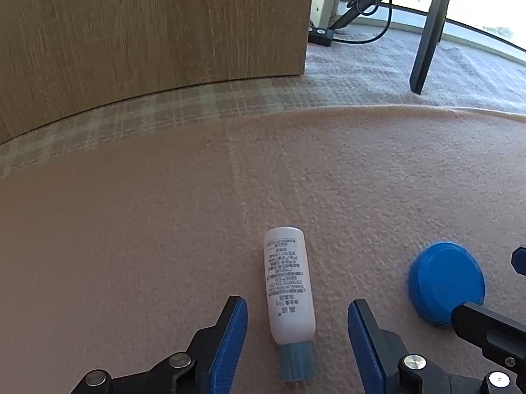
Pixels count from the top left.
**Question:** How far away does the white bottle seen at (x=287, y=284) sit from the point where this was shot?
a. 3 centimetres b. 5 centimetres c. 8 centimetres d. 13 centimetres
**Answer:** d

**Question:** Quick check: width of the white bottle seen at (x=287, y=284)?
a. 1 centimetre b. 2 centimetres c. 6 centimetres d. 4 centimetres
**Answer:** b

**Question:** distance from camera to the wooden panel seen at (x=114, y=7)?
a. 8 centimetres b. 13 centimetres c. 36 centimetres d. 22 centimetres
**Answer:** b

